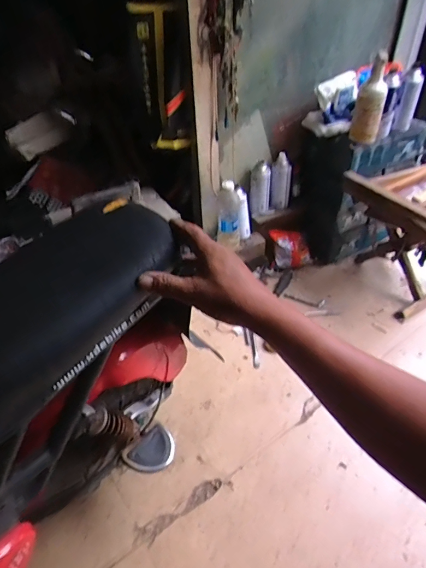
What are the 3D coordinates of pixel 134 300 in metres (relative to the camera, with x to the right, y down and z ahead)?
(-0.089, 0.018, 0.435)

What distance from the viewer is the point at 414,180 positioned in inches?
46.78

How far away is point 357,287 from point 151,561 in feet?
2.827

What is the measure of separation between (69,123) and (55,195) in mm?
238

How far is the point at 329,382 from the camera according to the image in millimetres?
375

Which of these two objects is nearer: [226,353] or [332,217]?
[226,353]

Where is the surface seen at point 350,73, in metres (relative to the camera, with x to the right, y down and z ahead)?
(0.396, -0.605, 1.101)

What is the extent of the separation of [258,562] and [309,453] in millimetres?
228

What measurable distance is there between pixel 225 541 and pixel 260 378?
0.361 meters

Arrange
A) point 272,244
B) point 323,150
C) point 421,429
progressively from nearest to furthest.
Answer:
point 421,429 < point 323,150 < point 272,244

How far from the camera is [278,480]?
0.797 metres

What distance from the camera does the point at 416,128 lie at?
1081 millimetres

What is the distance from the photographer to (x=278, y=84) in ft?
3.491

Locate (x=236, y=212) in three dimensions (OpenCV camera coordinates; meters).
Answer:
(0.067, -0.206, 1.101)

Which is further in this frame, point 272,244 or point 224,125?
point 272,244

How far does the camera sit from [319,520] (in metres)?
0.748

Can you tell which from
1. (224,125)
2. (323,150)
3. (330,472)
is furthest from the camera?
(323,150)

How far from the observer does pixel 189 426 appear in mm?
870

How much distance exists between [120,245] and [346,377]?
0.938 feet

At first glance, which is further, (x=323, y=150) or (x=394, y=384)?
(x=323, y=150)

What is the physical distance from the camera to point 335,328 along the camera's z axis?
1095 millimetres

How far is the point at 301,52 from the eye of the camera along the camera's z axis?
1.033 meters

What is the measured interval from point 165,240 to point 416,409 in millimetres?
315
